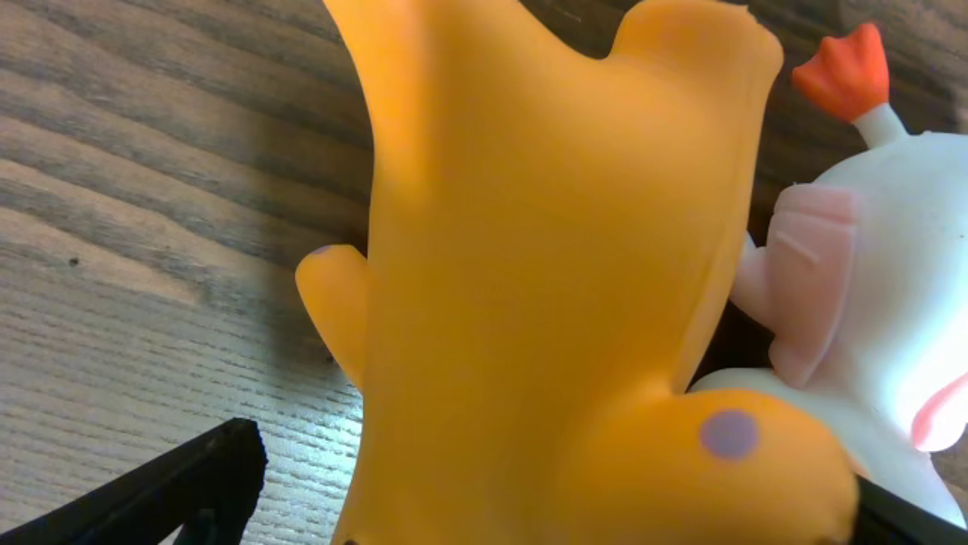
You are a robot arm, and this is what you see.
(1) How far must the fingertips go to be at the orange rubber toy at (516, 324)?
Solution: About 3.6 cm
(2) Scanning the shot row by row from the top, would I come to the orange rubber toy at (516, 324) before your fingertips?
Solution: Yes
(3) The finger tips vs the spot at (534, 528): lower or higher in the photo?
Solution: Higher
